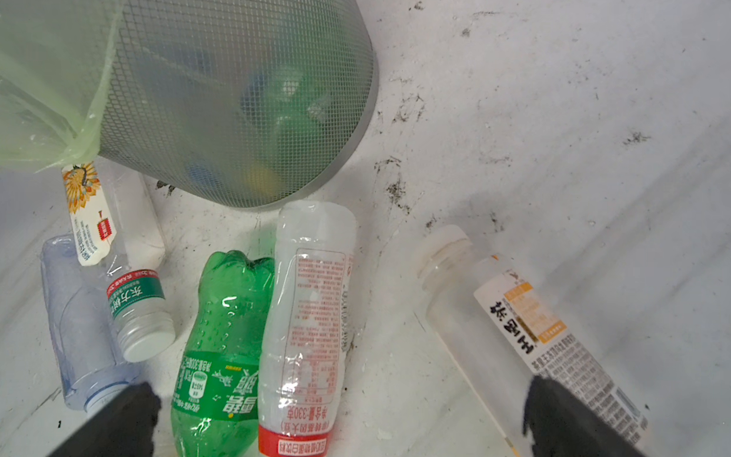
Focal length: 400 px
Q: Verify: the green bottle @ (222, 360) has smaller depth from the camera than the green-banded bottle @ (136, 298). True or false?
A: true
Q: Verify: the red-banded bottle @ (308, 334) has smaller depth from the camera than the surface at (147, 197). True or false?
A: true
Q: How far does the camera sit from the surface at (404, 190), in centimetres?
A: 30.6 cm
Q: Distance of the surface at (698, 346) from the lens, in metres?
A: 0.226 m
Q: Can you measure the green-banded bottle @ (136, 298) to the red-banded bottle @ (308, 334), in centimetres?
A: 16.8 cm
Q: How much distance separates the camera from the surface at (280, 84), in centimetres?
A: 24.0 cm
